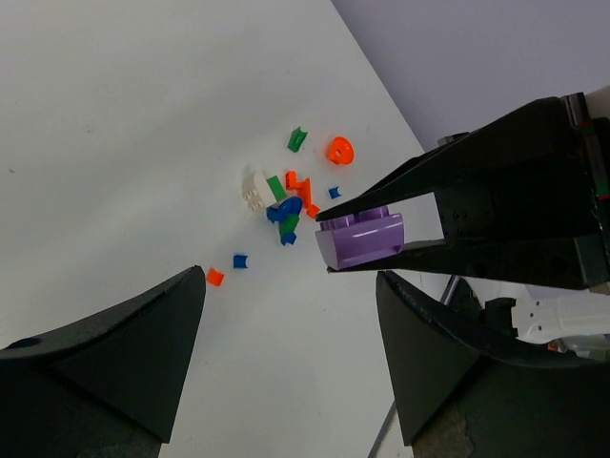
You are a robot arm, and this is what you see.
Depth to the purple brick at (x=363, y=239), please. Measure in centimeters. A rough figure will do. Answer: 16 centimeters, roughly.
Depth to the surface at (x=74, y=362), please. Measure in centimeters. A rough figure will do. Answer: 7 centimeters, roughly.
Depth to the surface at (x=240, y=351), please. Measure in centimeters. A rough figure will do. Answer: 44 centimeters, roughly.
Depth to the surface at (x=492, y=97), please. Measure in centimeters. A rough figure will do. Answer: 68 centimeters, roughly.
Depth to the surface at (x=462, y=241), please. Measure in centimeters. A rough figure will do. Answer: 18 centimeters, roughly.
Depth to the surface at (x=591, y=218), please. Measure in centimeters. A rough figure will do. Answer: 14 centimeters, roughly.
